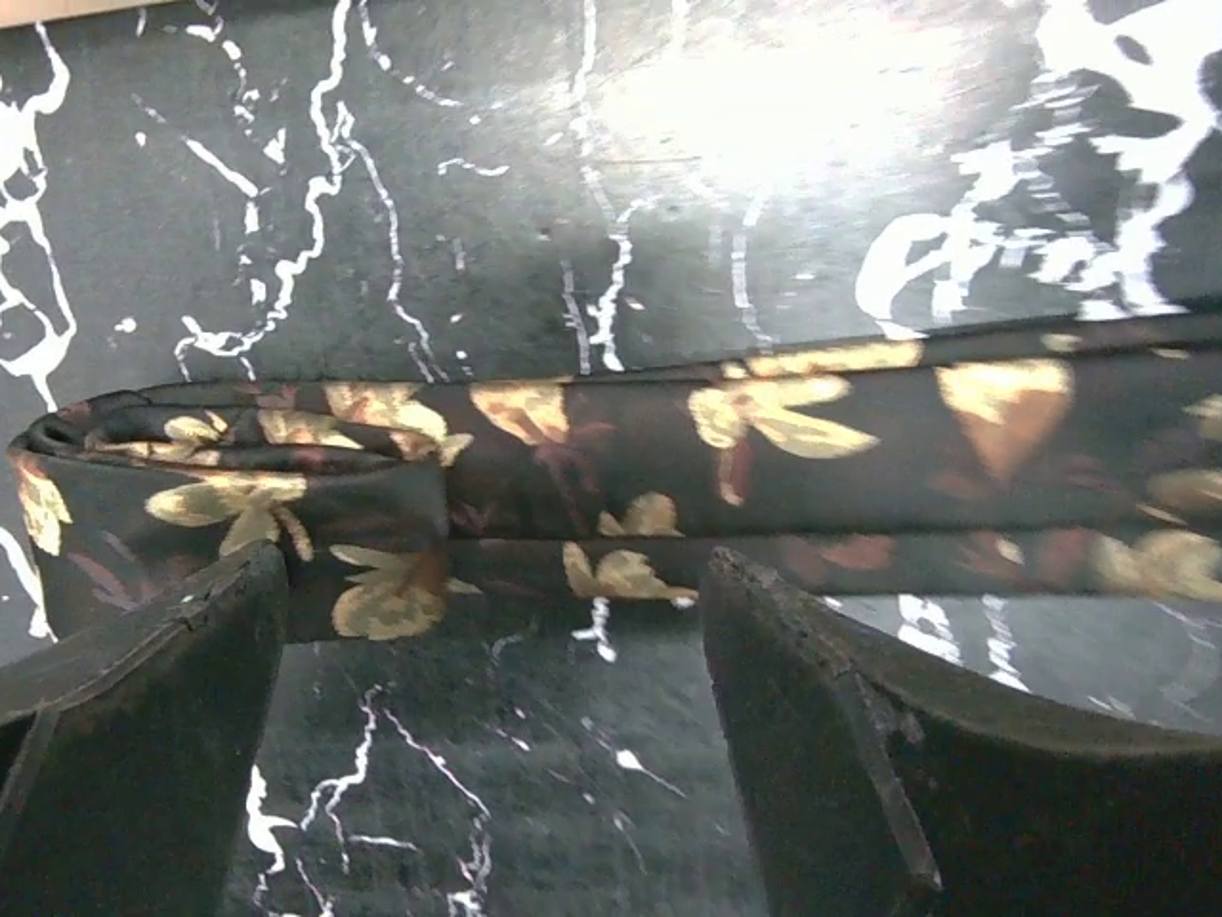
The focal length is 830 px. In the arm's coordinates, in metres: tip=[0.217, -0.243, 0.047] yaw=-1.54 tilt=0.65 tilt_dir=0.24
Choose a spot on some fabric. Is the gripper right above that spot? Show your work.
Fabric: at (1032, 457)
Where the gripper would land: (505, 529)
Offset right in the picture: about 0.098 m
Offset up in the picture: about 0.018 m
Picture right, in the arm's axes = (cos(yaw), sin(yaw)) = (cos(-1.54), sin(-1.54)) = (0.031, -1.000)
Picture up, in the arm's axes = (-sin(yaw), cos(yaw)) = (1.000, 0.031)
Move = offset right * picture right + offset up * picture up = 0.098 * (0.031, -1.000) + 0.018 * (1.000, 0.031) = (0.021, -0.097) m
Target = tip + move = (0.217, -0.243) + (0.021, -0.097) = (0.238, -0.340) m
Length of the move = sqrt(0.021^2 + (-0.097)^2) = 0.099 m
Lined up (within 0.02 m)? 0.099 >= 0.02, so no
